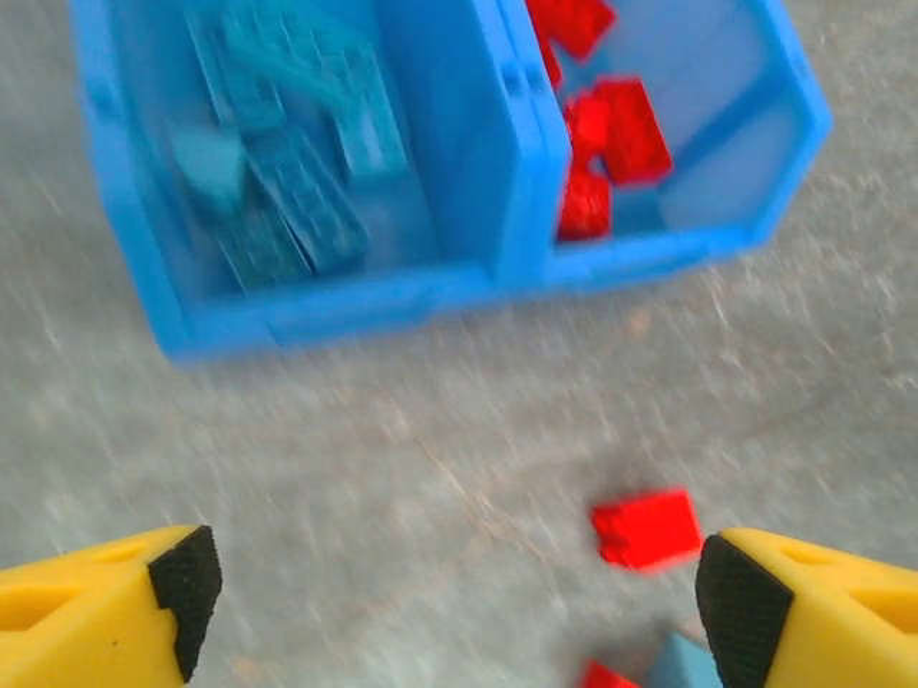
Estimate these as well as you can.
Along whichever side is longest, how long is the blue lego @ 284,161 in millimetres? Number only.
77
What's the range from the camera to the blue lego @ 284,161 in millimetres? Number only.
277
How wide must the gripper open to fit around the blue lego @ 284,161 in millimetres? Number only.
30
Let me know the depth of the small red lego @ 588,194. Answer in millimetres. Number only.
323
